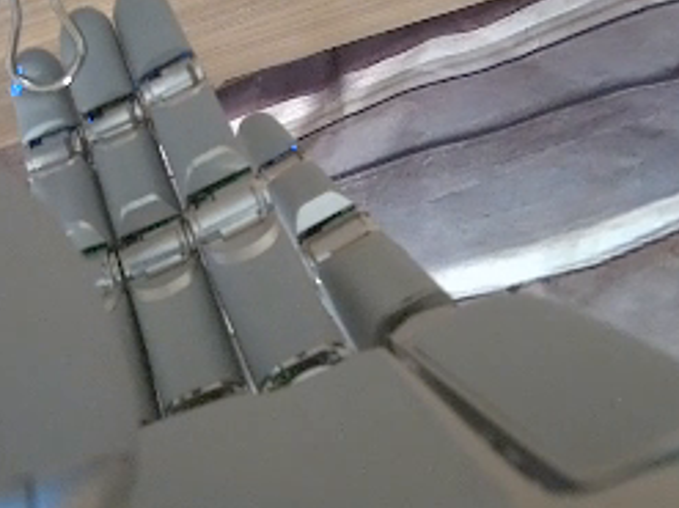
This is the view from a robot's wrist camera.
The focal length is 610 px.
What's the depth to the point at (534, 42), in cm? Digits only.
56.1

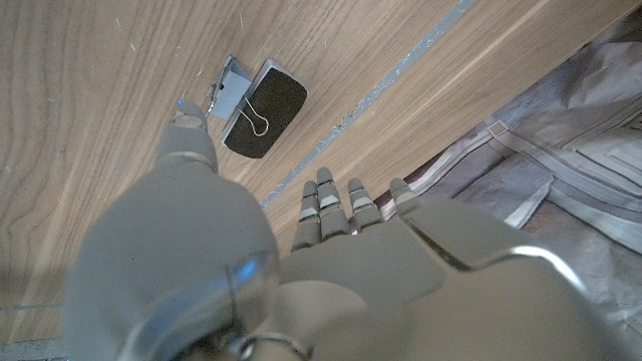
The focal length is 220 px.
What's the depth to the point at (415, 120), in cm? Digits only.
38.9

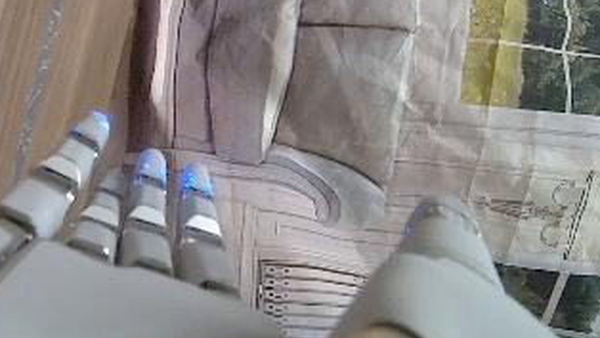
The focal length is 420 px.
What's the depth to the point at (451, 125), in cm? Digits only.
60.7

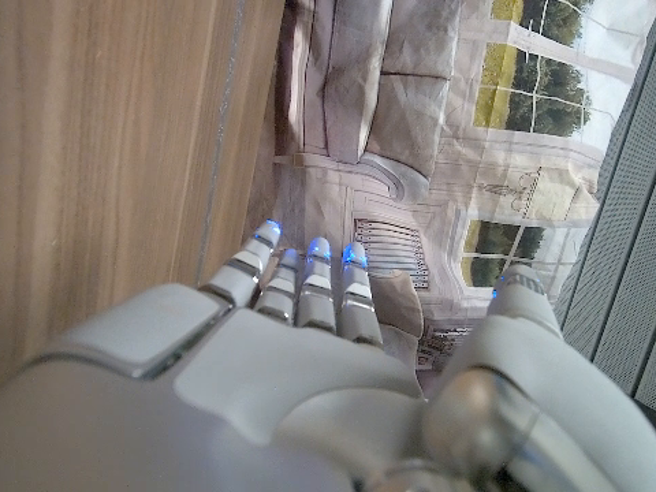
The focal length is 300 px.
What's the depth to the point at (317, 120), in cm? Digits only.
66.5

